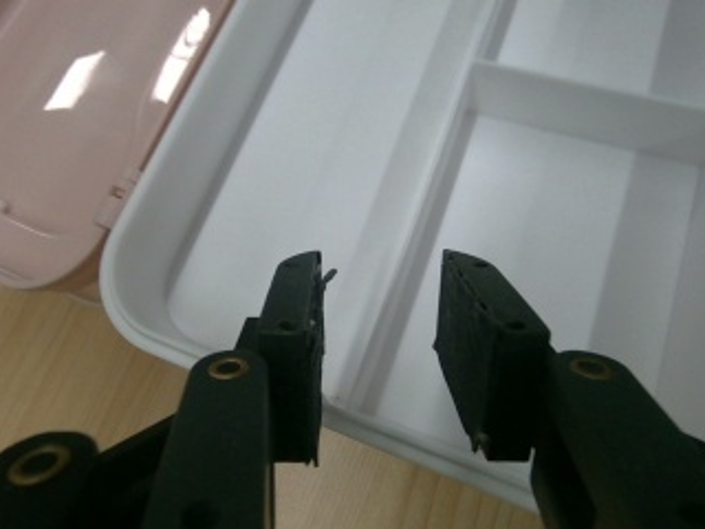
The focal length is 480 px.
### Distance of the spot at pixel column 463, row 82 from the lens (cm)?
14.9

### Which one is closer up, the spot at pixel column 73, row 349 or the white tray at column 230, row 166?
white tray at column 230, row 166

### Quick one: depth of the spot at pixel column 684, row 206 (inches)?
5.7

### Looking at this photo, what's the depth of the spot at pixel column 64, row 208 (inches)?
7.4

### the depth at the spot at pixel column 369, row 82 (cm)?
16.9

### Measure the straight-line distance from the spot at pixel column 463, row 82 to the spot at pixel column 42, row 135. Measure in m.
0.178

